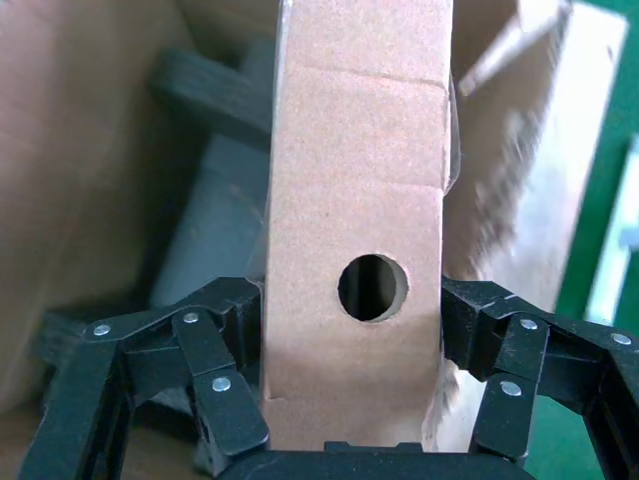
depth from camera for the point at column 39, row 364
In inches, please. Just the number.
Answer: 17.3
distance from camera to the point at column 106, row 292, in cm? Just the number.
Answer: 46.2
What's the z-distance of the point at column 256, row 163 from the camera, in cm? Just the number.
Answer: 46.0
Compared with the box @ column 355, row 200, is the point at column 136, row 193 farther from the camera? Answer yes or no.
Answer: Yes
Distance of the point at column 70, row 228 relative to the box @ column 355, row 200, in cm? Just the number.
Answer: 36.4
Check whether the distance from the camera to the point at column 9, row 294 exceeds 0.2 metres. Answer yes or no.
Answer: Yes
